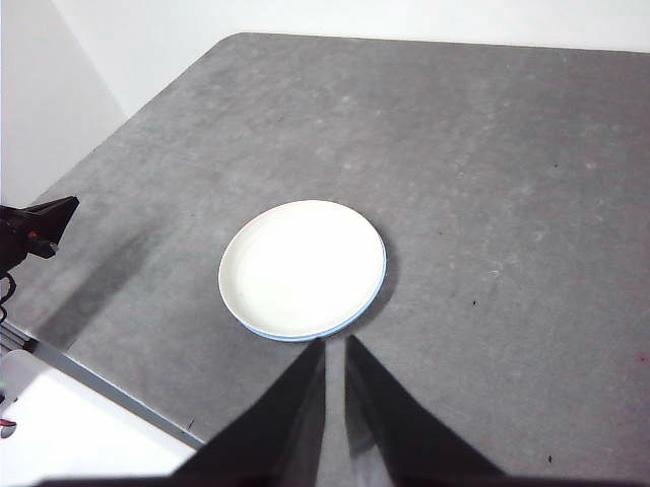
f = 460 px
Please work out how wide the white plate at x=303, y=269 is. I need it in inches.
roughly 7.8 in
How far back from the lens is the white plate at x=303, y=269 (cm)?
The depth is 57.1 cm.
